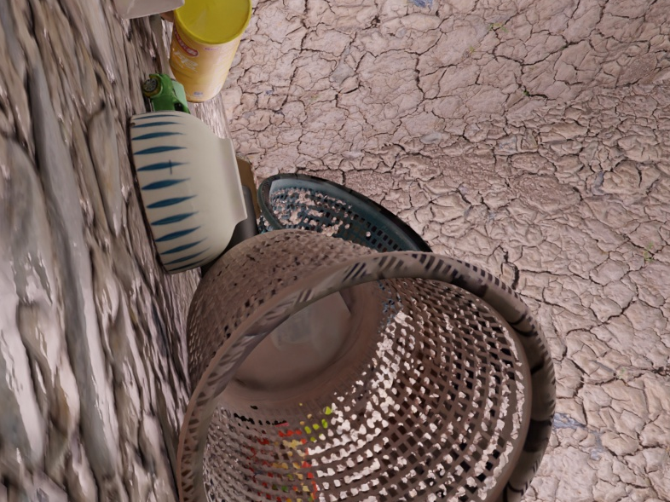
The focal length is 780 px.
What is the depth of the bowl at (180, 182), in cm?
56.1
